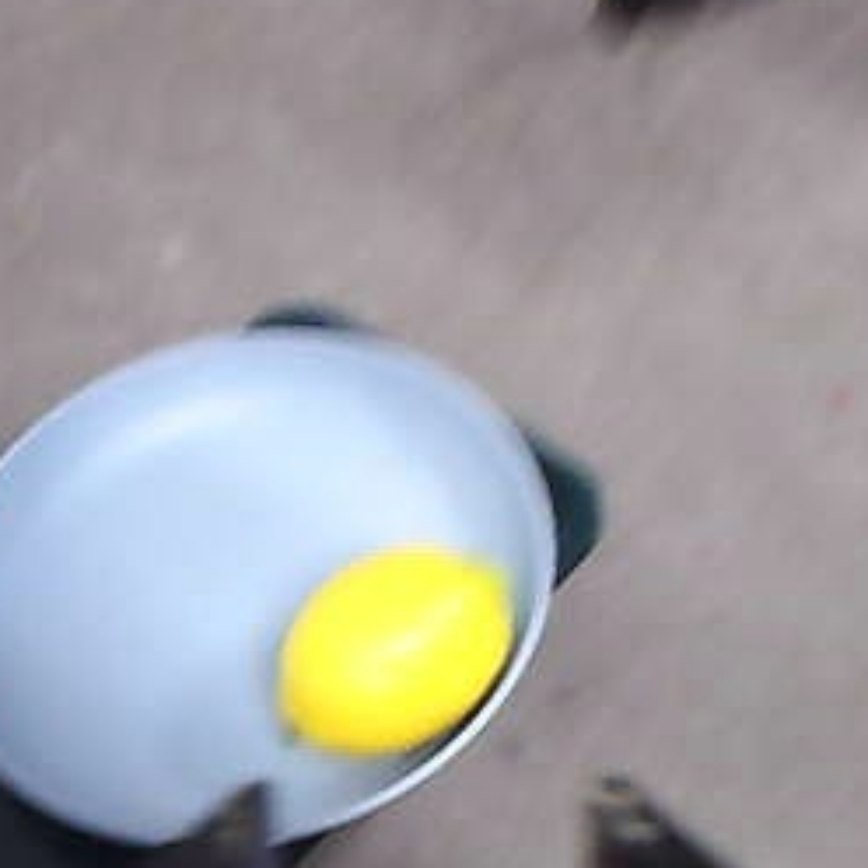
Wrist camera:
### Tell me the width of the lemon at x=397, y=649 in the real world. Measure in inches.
2.8 in

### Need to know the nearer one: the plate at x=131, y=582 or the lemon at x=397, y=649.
the lemon

